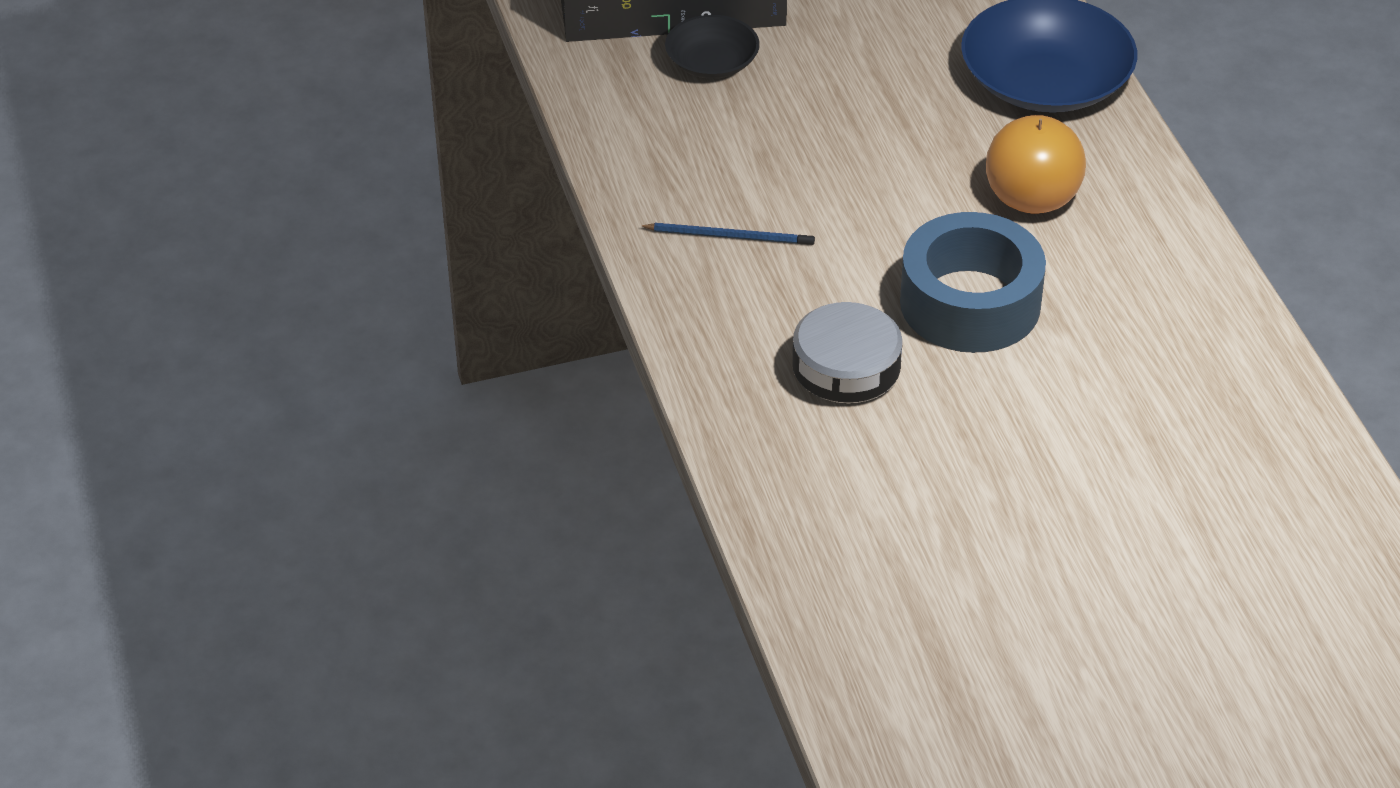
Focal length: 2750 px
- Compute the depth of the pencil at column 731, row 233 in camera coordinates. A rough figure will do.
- roughly 2.3 m
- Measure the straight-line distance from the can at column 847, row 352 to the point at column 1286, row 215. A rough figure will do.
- roughly 1.5 m
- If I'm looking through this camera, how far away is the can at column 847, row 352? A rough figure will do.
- roughly 2.1 m
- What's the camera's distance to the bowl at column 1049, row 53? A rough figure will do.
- roughly 2.4 m
